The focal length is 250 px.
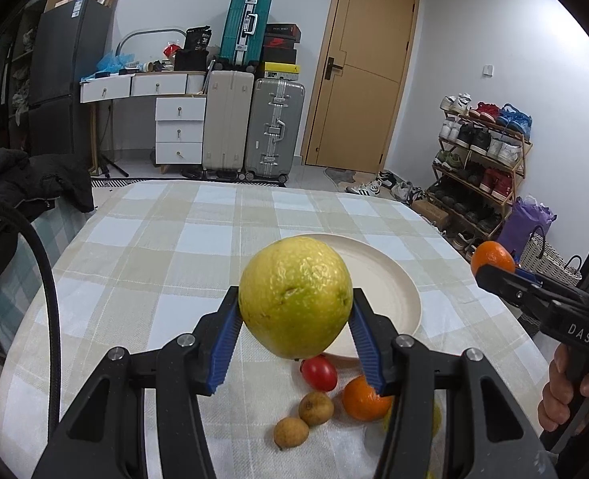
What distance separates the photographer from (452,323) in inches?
12.28

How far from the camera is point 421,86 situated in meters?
2.40

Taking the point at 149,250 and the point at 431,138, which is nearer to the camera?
the point at 149,250

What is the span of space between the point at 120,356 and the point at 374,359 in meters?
0.09

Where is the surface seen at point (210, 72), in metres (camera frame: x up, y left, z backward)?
(1.260, 0.640, -1.480)

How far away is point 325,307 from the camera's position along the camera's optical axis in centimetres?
9.8

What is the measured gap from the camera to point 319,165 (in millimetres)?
3071

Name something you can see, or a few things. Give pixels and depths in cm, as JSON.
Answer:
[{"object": "guava", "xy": [295, 296], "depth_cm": 9.6}]

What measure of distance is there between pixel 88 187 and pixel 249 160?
1.38m

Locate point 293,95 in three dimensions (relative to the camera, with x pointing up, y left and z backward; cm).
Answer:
(111.3, 0.5, -168.9)

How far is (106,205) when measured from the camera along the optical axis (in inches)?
16.38

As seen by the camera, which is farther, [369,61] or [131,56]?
[369,61]

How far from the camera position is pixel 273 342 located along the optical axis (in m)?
0.10

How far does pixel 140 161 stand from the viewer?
6.974ft

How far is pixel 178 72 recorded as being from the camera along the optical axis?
4.644ft

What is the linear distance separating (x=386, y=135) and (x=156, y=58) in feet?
9.84

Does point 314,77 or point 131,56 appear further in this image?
point 314,77

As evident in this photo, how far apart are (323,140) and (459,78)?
72.88 inches
